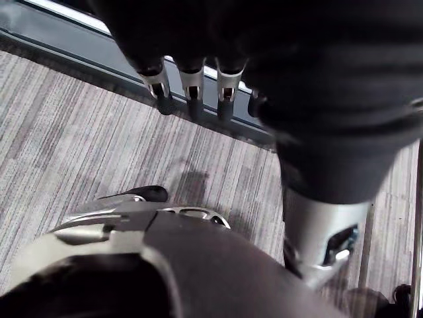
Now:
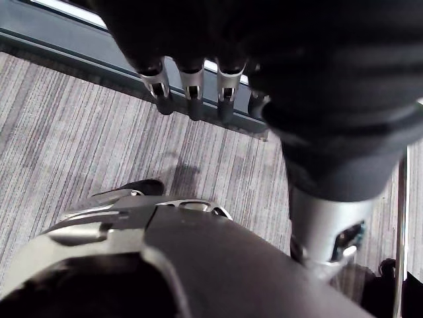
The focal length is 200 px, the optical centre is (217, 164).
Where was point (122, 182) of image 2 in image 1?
[128, 187]
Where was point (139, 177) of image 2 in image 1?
[144, 183]
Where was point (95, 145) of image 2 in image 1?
[104, 149]
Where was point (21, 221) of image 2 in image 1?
[29, 220]
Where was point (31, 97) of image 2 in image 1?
[48, 101]
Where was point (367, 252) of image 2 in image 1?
[380, 275]
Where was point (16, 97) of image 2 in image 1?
[34, 101]
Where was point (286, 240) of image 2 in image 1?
hidden
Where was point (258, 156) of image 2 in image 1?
[265, 167]
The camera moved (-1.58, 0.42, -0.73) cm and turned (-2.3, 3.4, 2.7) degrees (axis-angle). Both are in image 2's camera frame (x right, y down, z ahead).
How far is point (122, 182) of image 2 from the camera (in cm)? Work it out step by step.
Same point in image 1: (128, 187)
Lens distortion: small
Without the rotation = (128, 187) rotated by (2.3, -3.4, -2.7) degrees = (115, 184)
Parallax in x = 115 - 122 = -7 px, too small to triangulate
Depth by eye ~ 52.4 cm
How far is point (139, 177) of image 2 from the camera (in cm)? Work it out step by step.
Same point in image 1: (144, 183)
Lens distortion: small
Without the rotation = (144, 183) rotated by (2.3, -3.4, -2.7) degrees = (131, 179)
Parallax in x = 131 - 139 = -8 px, too small to triangulate
Depth by eye ~ 53.5 cm
